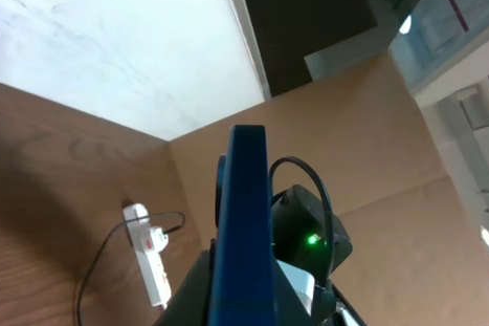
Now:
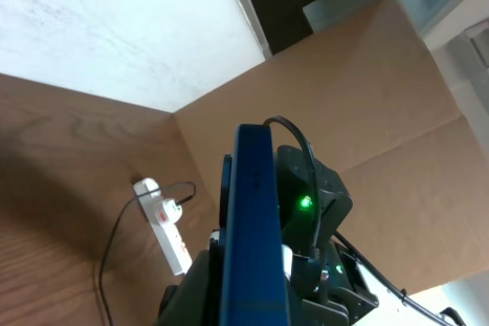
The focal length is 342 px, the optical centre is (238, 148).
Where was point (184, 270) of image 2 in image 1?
[163, 301]
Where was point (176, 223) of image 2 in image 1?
[160, 252]
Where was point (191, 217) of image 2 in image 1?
[175, 247]
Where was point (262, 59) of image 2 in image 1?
[261, 99]
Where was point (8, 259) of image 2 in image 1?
out of view
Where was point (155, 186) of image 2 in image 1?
[144, 212]
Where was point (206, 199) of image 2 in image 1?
[192, 230]
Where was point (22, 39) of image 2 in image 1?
[40, 58]
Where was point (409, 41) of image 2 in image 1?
[402, 99]
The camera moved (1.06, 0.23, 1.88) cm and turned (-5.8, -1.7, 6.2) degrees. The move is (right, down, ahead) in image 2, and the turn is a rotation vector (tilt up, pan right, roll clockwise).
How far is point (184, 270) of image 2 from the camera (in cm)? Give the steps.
Match in image 1: (163, 301)
Lens distortion: small
With the camera's turn undone = (163, 301) rotated by (5.8, 1.7, -6.2) degrees = (191, 267)
Parallax in x = 191 − 184 = 7 px, too small to triangulate
Depth ≈ 69.1 cm
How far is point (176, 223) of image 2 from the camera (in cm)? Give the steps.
Match in image 1: (160, 252)
Lens distortion: small
With the camera's turn undone = (160, 252) rotated by (5.8, 1.7, -6.2) degrees = (182, 222)
Parallax in x = 182 − 176 = 6 px, too small to triangulate
Depth ≈ 80.7 cm
